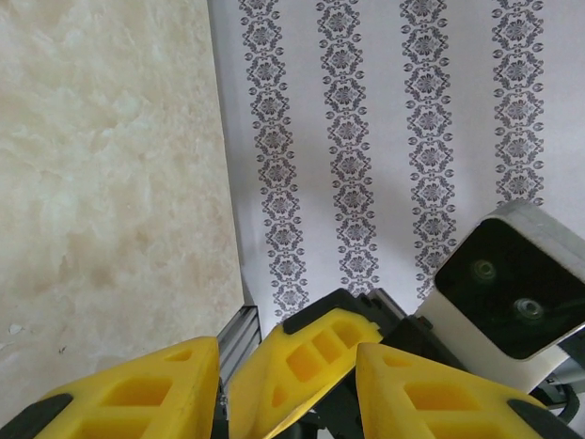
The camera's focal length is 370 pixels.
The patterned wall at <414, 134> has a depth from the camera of 62.5 centimeters.
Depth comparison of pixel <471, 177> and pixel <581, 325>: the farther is pixel <471, 177>.
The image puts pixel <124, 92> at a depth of 36.3 centimeters.
